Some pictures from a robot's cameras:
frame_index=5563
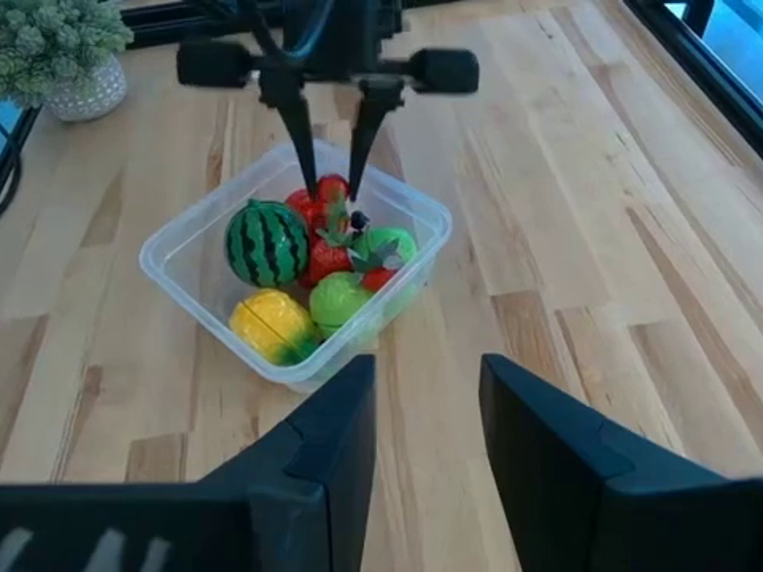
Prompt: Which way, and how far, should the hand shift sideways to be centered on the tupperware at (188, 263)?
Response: left 6.6 inches

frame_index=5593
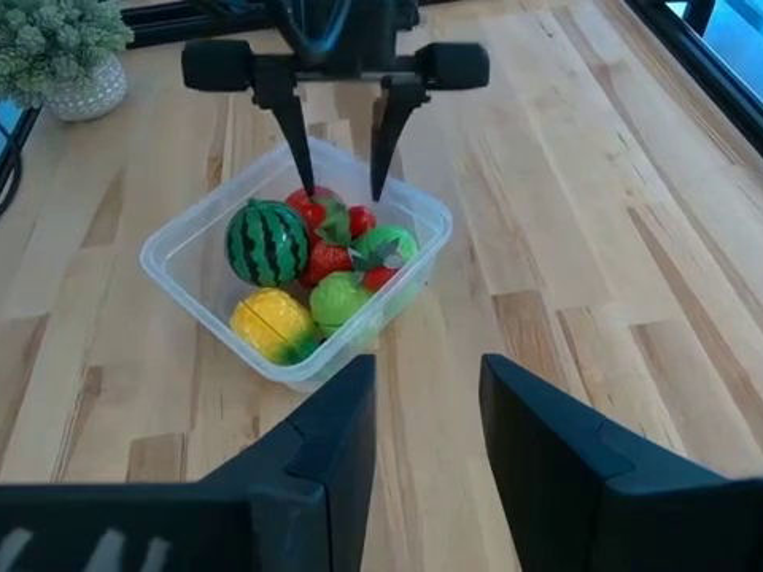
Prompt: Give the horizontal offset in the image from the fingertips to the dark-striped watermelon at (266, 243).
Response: left 3.8 inches

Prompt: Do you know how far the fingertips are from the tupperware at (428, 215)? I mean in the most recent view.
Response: 11.0 inches

